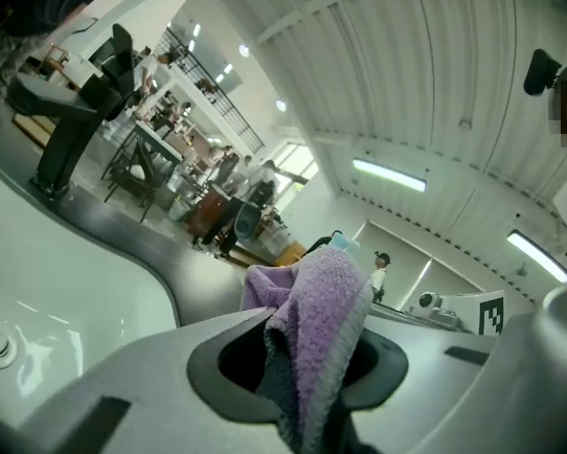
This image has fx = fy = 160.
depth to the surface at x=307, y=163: 15.6 feet
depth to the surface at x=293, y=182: 16.1 feet
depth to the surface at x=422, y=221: 8.6 feet
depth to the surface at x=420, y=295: 8.0 feet
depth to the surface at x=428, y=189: 6.4 feet
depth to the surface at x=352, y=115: 6.5 feet
